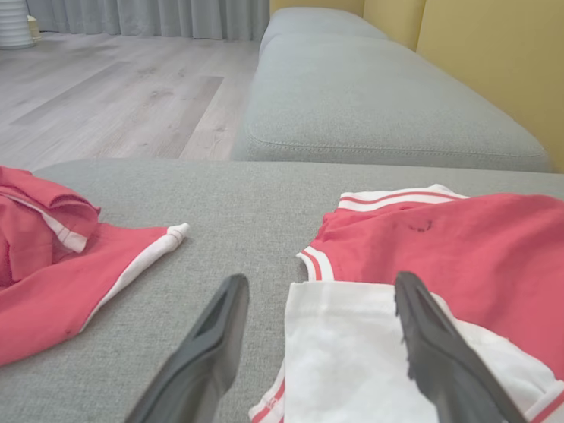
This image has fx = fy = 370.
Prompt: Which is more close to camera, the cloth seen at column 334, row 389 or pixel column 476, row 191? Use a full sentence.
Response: In the depth comparison of the cloth seen at column 334, row 389 and pixel column 476, row 191, the closer one is the cloth seen at column 334, row 389.

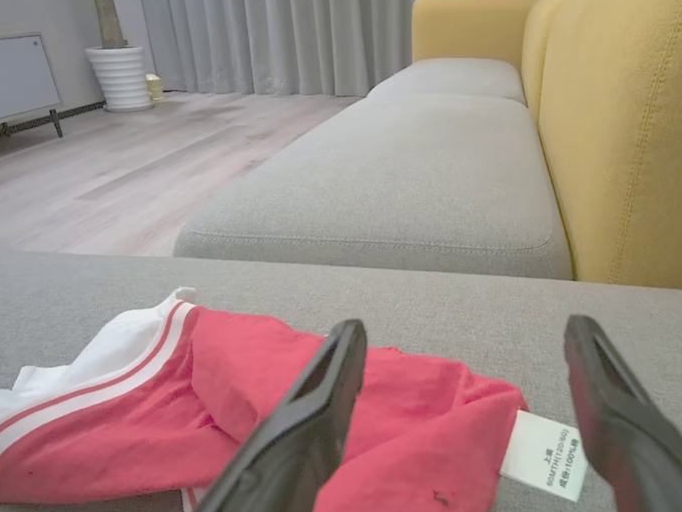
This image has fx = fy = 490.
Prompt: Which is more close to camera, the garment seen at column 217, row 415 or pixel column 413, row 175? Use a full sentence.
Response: In the depth comparison of the garment seen at column 217, row 415 and pixel column 413, row 175, the closer one is the garment seen at column 217, row 415.

